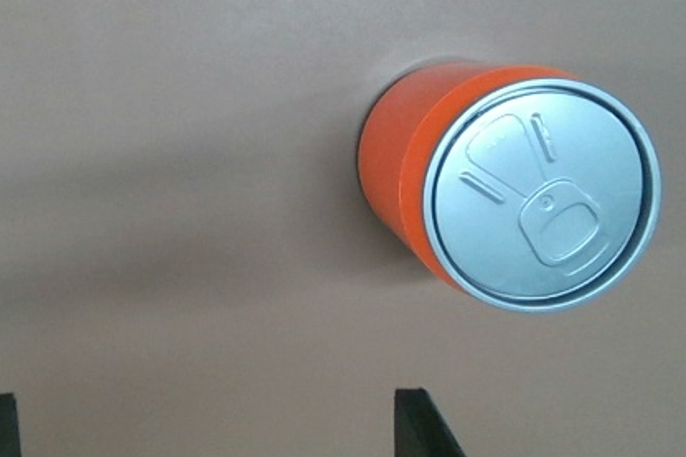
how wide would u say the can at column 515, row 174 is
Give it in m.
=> 0.163 m
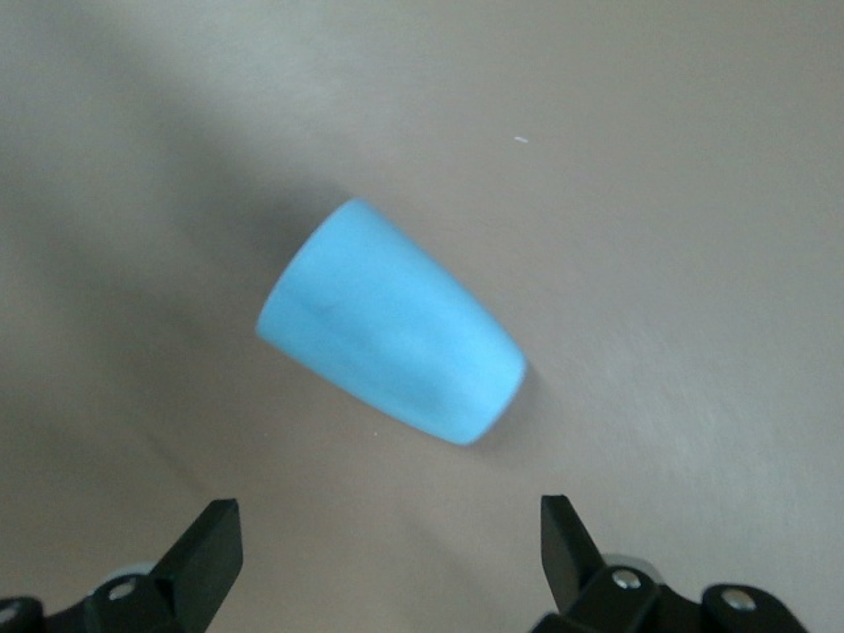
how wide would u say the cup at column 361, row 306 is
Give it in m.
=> 0.069 m
